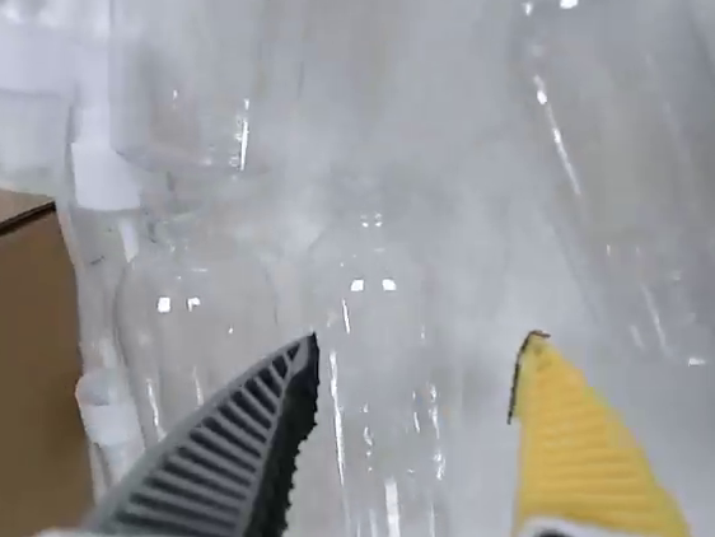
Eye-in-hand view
Give me the depth of the point at (323,42).
Options: 1.6 in | 6.2 in | 3.1 in | 0.8 in
6.2 in
how far apart the point at (323,42) and the point at (244,224)
Options: 0.6 in | 2.3 in | 1.2 in | 4.4 in
2.3 in
The point at (592,337) from the point at (673,278), distance?
Options: 0.6 in | 1.1 in | 0.3 in | 0.2 in
1.1 in
distance camera the point at (190,177)
Options: 4.0 in | 2.3 in | 12.2 in | 7.0 in
7.0 in
I'd like the distance from the camera to the point at (599,208).
Options: 17.6 in | 6.4 in | 10.6 in
6.4 in
What's the distance to the point at (244,224) from the camera position?
Options: 21.2 in | 4.1 in | 12.3 in | 7.1 in
7.1 in
How far does the camera sit from the point at (673,278)?
Options: 3.7 in | 6.6 in
6.6 in
So how far away from us is the point at (592,337) in this picture?
Options: 6.9 in | 12.1 in
6.9 in
